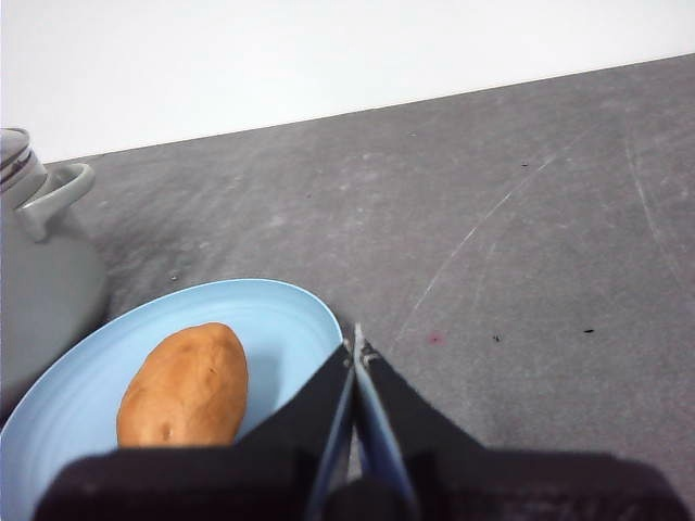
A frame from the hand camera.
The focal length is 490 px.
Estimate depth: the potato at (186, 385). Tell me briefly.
0.240 m, roughly.
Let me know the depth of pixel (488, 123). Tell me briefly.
0.604 m or so.
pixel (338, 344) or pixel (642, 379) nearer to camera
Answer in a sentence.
Pixel (642, 379) is closer to the camera.
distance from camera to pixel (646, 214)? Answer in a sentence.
The camera is 0.374 m from pixel (646, 214).
